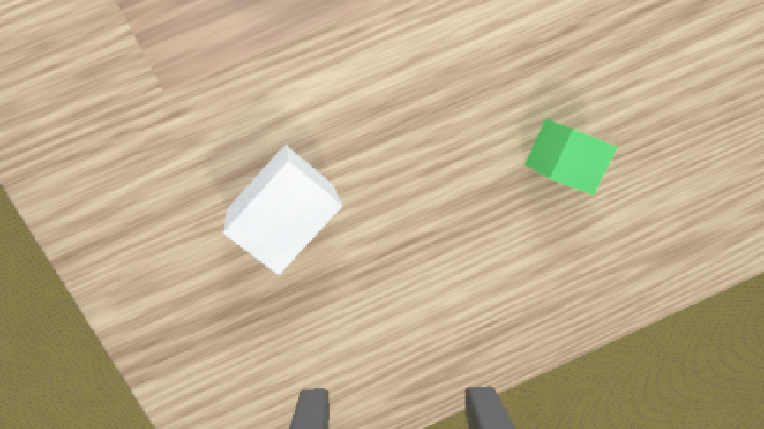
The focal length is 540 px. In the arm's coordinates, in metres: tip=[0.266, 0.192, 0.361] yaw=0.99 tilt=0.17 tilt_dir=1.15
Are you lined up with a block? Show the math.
Block: pixel (281, 210)
Going straight down, the gripper lands at: (306, 141)
Error right in the picture ≈ -0.023 m
Error up in the picture ≈ -0.036 m
Picture right, in the arm's axes = (cos(yaw), sin(yaw)) = (cos(0.99), sin(0.99)) = (0.549, 0.836)
Picture up, in the arm's axes = (-sin(yaw), cos(yaw)) = (-0.836, 0.549)
Move = error right · picture right + error up · picture up = -0.023 · (0.549, 0.836) + (-0.036) · (-0.836, 0.549) = (0.017, -0.039) m
Goal = tip + move = (0.266, 0.192) + (0.017, -0.039) = (0.283, 0.153) m
Length of the move = √(0.017² + (-0.039)²) = 0.043 m
Lined up (within 0.02 m)? 0.043 ≥ 0.02, so no
